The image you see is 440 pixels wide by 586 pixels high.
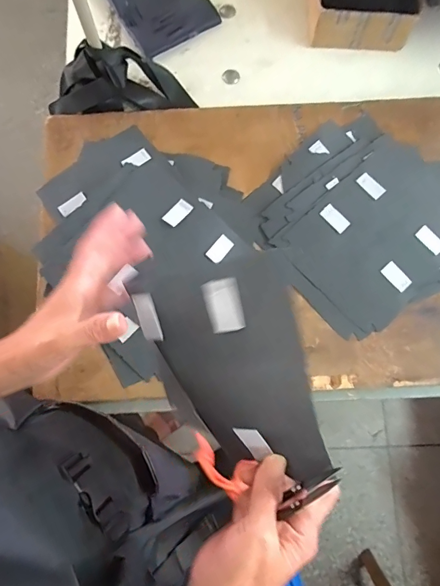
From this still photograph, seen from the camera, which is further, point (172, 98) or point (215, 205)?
point (172, 98)

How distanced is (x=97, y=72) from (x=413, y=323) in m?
0.535

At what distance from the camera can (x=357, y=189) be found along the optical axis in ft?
1.660

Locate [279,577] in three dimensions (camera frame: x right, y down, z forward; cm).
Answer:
(3.7, 17.8, 24.2)

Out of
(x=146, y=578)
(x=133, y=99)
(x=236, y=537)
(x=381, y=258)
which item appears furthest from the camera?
(x=133, y=99)

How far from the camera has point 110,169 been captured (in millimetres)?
513

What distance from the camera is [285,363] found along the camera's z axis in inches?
10.33

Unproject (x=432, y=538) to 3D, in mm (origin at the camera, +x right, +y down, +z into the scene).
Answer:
(673, 778, 1223)

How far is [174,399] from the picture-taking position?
471 millimetres

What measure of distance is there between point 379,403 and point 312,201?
962mm

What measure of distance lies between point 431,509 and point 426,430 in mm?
239

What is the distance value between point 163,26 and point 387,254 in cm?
46.4

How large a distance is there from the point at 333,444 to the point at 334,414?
0.099m

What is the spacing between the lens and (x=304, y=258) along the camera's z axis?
0.491 m

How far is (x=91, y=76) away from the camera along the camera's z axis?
20.45 inches

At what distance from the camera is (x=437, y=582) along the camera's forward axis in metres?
1.207

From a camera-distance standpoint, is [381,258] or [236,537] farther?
[381,258]

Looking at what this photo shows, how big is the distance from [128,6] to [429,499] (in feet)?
4.914

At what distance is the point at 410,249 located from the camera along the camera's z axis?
0.493 meters

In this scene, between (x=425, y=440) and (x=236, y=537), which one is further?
(x=425, y=440)

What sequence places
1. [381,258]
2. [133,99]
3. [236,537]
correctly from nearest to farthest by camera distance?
[236,537] < [381,258] < [133,99]

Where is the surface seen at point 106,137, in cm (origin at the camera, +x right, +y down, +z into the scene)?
(-16.0, -21.9, 54.4)

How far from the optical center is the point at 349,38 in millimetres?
555
